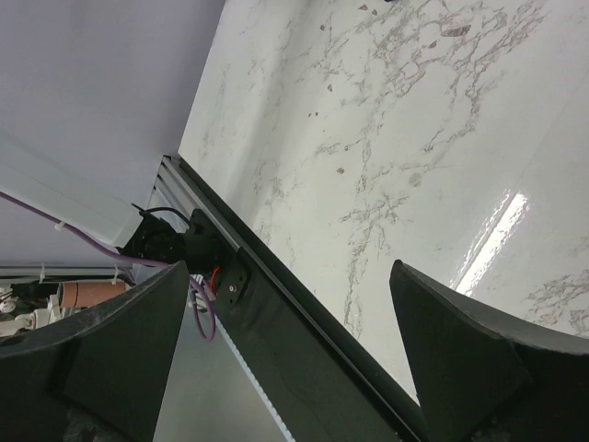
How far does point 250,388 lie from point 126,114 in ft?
1.805

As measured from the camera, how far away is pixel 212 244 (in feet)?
1.784

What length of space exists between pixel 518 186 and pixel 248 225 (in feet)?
1.139

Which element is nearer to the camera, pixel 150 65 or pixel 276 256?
pixel 276 256

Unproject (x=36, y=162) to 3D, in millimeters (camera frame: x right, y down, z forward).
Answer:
(-275, -64, 382)

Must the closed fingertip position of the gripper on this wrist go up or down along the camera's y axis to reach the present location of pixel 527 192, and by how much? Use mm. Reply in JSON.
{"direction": "up", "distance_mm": 42}

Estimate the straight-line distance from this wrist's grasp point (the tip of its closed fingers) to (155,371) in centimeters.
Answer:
6.1

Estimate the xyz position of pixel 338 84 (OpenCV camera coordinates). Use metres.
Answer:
(0.053, -0.159, 0.416)

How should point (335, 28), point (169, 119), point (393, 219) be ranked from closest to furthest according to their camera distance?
point (393, 219), point (335, 28), point (169, 119)

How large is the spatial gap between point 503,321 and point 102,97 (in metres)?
0.742

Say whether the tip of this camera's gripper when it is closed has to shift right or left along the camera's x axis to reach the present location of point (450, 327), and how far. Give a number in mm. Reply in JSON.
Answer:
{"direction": "right", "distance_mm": 44}

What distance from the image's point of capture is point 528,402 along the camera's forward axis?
6.4 centimetres

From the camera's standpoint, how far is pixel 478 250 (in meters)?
0.287

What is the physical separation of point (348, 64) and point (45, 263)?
71.9 cm

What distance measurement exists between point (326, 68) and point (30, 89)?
503 millimetres

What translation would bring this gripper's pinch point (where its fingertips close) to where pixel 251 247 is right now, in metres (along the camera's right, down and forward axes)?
(-0.058, 0.016, 0.373)

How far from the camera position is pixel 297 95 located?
0.467 meters

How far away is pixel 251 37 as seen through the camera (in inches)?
22.05

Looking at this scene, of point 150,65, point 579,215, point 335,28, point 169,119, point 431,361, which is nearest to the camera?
point 431,361

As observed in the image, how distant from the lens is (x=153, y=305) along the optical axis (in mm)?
112

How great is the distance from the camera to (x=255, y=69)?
0.546 meters

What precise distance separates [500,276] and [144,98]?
0.679 m

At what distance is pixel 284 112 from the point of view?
1.586 ft

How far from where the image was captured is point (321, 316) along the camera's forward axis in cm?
41.0

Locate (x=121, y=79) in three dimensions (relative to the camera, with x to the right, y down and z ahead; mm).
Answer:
(-317, -262, 658)

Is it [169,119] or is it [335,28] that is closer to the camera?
[335,28]

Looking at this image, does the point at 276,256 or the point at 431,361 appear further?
the point at 276,256
